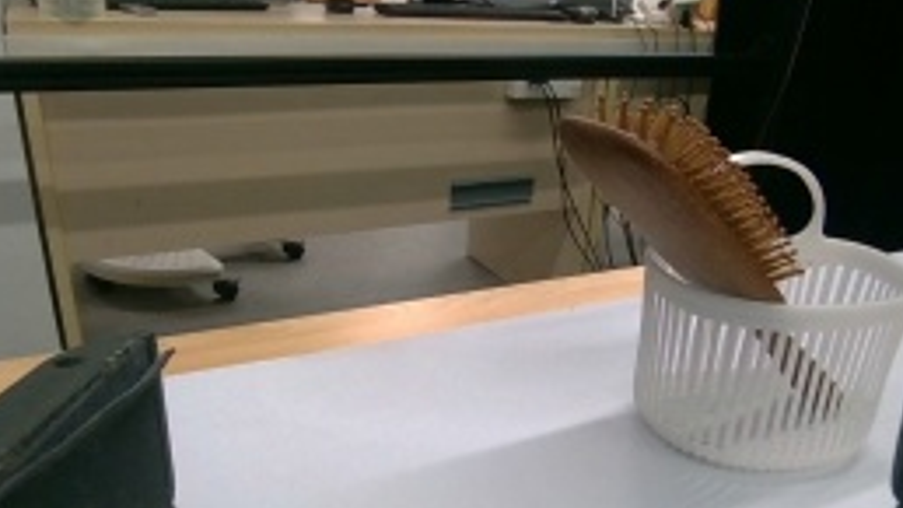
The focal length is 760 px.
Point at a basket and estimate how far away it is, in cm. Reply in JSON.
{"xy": [761, 373], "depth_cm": 35.3}
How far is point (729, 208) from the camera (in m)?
0.310
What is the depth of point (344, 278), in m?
2.153
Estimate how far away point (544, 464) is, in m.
0.383
